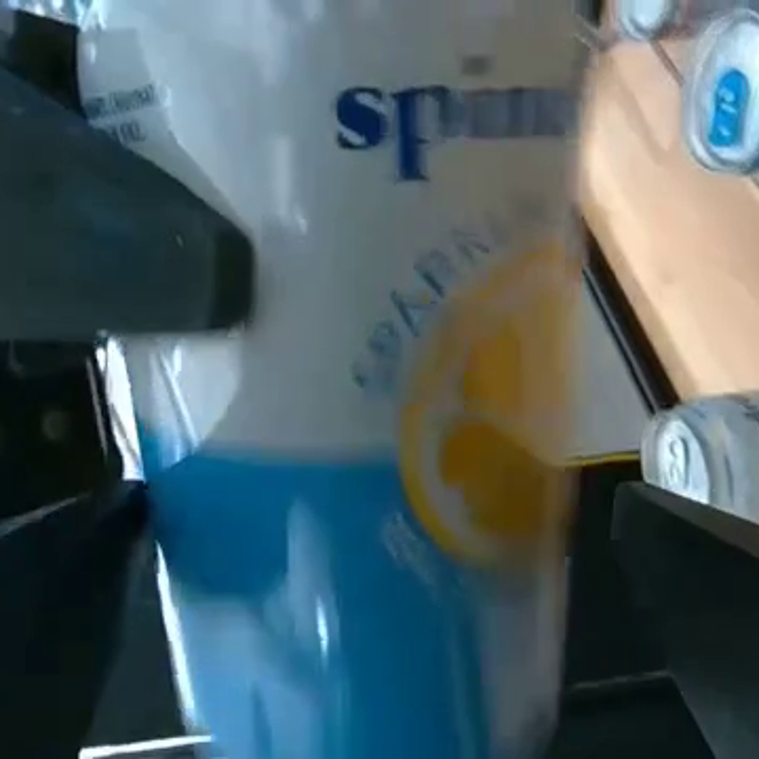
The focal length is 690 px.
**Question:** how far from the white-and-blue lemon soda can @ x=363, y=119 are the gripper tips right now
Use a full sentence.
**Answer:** Measured at the fingertips, my distance to the white-and-blue lemon soda can @ x=363, y=119 is 6.5 cm.

